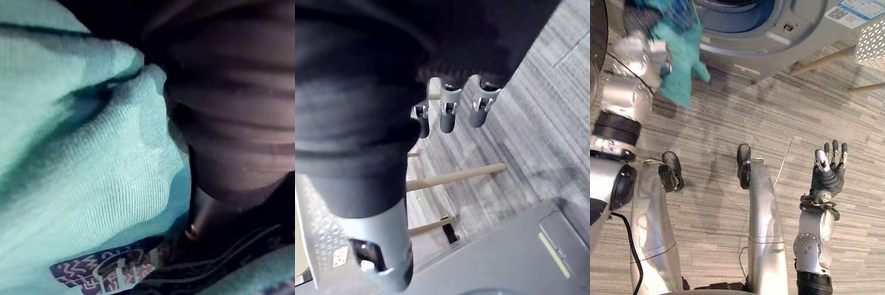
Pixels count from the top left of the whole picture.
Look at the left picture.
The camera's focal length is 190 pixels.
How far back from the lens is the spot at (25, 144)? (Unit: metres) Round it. 0.04 metres
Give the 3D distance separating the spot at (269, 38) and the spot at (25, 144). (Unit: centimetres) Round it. 7 centimetres
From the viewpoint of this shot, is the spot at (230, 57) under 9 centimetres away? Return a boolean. true
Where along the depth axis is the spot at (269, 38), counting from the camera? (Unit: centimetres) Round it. 6 centimetres
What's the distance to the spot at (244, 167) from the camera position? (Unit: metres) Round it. 0.06 metres
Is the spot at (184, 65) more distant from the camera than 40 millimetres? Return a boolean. true
